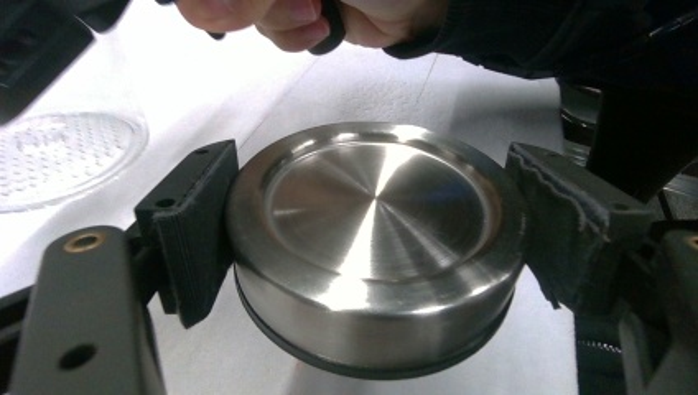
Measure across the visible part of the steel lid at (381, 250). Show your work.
True span ≈ 6.2 cm
Edges: (236, 250), (519, 250)
Span in the image = 519 - 236 = 283 px
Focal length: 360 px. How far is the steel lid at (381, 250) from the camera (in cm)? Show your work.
Depth = focal length × true span / span in the image = 360 × 6.2 / 283 = 7.9 cm
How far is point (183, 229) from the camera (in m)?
0.07
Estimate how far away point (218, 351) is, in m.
0.15
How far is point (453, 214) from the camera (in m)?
0.09
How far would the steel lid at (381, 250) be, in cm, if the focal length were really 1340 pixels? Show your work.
Depth = focal length × true span / span in the image = 1340 × 6.2 / 283 = 29.4 cm
